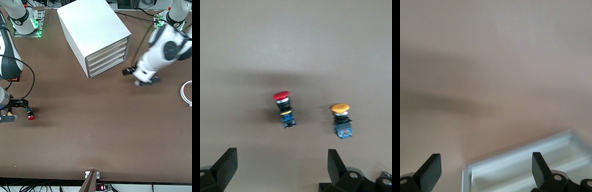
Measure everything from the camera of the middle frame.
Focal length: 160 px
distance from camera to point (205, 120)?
361 millimetres
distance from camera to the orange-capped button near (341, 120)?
365 millimetres
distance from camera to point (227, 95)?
353 millimetres
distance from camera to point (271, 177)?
410 millimetres
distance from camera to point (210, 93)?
349 millimetres
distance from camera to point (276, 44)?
339 millimetres
